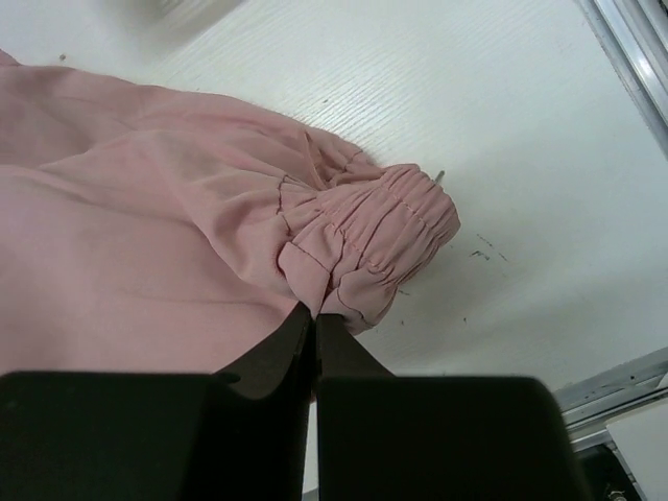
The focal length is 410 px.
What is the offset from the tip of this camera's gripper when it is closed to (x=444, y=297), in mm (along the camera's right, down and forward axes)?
(96, 17, 186)

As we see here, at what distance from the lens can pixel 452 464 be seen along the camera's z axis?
1.14 inches

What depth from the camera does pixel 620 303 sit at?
0.307m

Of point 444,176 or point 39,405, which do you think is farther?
point 444,176

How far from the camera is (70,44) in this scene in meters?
0.385

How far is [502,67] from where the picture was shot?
12.06 inches

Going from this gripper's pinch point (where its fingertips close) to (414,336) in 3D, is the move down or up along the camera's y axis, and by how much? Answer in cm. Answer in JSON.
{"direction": "down", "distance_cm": 5.1}

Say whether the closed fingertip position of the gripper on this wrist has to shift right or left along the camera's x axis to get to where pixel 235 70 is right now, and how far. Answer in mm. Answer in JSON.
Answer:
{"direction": "left", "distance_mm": 80}

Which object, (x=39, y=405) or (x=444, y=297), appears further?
(x=444, y=297)

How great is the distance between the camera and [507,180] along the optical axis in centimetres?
31.4

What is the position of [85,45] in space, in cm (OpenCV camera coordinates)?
(-23.6, -20.0, 38.2)

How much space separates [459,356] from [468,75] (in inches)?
8.81

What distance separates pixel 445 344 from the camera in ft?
1.116

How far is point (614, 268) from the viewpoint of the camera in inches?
12.02

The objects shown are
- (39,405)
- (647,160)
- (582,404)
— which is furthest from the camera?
(582,404)

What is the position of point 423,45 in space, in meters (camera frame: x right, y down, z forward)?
(0.069, -0.165, 0.317)

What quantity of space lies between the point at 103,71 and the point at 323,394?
1.478 feet

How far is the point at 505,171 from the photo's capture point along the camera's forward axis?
314 mm

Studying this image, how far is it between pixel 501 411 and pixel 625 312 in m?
0.347

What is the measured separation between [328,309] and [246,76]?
0.282 metres

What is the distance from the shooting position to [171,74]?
0.366 metres

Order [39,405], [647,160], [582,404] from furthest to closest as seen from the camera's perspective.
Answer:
[582,404], [647,160], [39,405]

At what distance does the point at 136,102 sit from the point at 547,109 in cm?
31.9

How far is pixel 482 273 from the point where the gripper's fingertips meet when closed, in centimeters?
21.7

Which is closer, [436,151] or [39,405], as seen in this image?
[39,405]

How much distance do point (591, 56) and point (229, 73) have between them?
28.5cm

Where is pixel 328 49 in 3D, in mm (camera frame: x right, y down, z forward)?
(-5, -170, 333)
